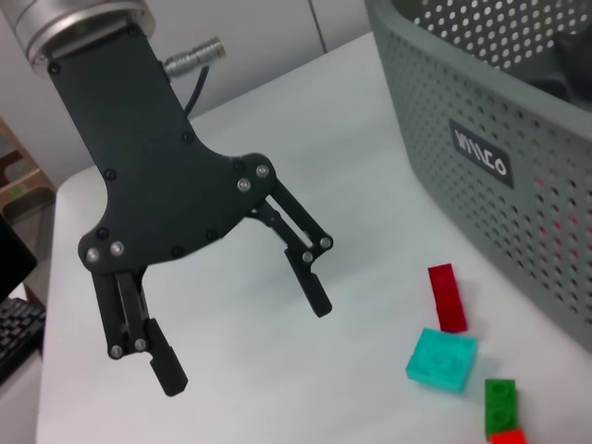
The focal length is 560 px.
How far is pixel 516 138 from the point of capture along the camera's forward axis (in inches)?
9.74

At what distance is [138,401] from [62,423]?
0.058 metres

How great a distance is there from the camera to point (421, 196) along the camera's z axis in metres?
0.438

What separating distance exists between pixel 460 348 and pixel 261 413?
125mm

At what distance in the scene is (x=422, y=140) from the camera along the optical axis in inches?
14.54

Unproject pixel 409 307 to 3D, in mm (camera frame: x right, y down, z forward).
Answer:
(70, 53, 364)

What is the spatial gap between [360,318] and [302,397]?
6.5 cm

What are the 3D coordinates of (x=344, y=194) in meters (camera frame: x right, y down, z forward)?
(0.036, -0.026, 0.474)

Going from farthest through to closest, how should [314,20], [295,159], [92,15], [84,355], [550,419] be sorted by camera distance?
1. [314,20]
2. [295,159]
3. [84,355]
4. [550,419]
5. [92,15]

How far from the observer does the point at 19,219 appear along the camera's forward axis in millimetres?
2451

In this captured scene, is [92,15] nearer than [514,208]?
Yes

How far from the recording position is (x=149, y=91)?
0.237m

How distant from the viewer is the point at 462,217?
36.1 cm

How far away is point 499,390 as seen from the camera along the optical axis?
29.6 centimetres

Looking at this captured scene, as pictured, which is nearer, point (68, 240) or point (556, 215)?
point (556, 215)

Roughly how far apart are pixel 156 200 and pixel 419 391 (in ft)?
0.602

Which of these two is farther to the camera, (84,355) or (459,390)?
(84,355)

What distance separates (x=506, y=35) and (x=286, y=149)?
0.728ft

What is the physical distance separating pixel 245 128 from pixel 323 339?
322 millimetres

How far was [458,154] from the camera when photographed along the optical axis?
1.039ft

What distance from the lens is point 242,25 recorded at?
0.673 meters

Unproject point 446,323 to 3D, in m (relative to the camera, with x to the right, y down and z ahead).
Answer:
(0.086, 0.058, 0.336)

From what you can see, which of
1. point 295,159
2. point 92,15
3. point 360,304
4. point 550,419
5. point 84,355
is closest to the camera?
point 92,15
